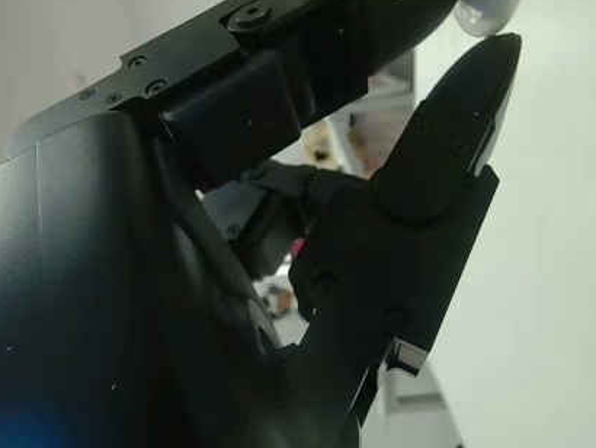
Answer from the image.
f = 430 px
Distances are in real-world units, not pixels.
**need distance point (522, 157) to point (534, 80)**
63mm.

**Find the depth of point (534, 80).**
317mm.

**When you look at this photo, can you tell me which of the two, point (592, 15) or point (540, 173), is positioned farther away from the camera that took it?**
Point (540, 173).

